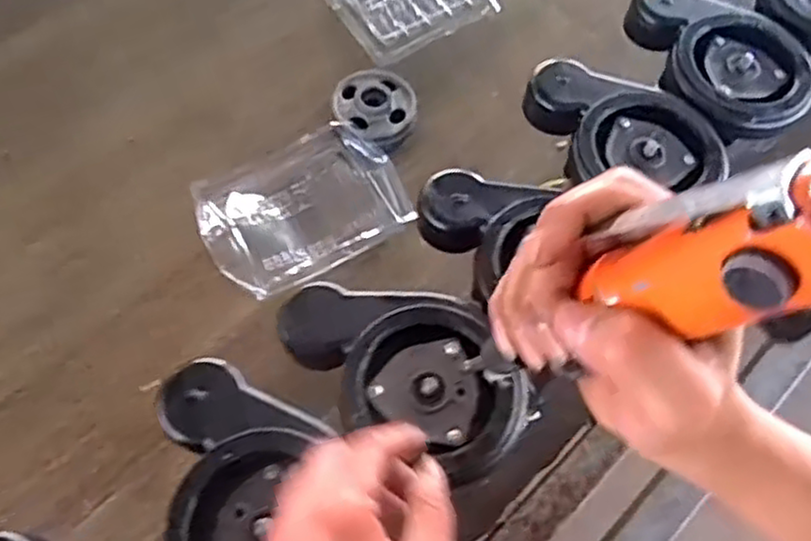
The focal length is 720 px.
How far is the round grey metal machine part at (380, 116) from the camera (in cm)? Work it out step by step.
Edge pixels: (338, 82), (411, 132)
Actual size ≈ 9.5 cm
Apparent size = √((411 − 338)² + (132 − 82)²) = 88 px
Depth = focal length × actual size / apparent size = 720 × 9.5 / 88 = 77.7 cm
